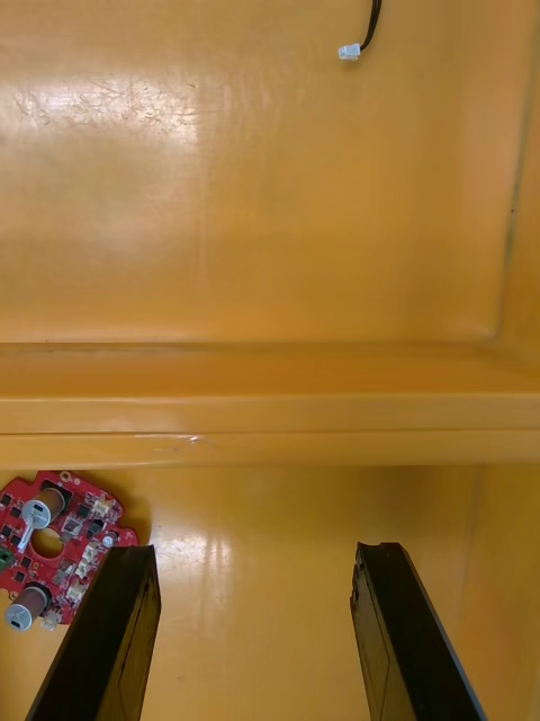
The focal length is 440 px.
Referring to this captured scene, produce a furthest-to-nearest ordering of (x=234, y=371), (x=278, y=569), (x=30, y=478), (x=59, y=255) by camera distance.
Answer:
(x=278, y=569) → (x=30, y=478) → (x=59, y=255) → (x=234, y=371)

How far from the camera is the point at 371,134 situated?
0.671ft

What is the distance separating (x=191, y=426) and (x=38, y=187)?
0.444 feet

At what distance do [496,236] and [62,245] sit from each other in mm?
213

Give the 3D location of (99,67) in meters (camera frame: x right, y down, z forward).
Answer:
(-0.071, -0.125, 0.194)

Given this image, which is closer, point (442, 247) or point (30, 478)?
point (442, 247)

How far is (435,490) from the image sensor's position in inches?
9.94

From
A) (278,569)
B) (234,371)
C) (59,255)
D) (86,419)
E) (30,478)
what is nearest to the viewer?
(86,419)

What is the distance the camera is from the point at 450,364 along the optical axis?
0.664 feet

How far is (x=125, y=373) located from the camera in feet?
0.624

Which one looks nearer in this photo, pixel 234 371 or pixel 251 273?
pixel 234 371

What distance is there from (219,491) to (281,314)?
4.15 inches

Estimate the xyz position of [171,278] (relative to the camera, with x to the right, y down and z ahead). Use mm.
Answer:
(-43, -35, 218)

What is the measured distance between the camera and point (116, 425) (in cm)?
16.8

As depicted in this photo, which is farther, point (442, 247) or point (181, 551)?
point (181, 551)

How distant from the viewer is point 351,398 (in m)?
0.168

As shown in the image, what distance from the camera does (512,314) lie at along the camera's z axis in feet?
0.726

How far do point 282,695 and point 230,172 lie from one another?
12.62 inches

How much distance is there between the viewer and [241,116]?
20.1 cm

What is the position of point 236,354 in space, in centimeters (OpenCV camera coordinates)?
(-1.1, 0.2, 21.7)

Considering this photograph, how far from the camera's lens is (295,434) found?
6.76 inches

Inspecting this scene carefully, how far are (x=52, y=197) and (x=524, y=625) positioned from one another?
30.7cm

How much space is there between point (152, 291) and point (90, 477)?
10.8 centimetres
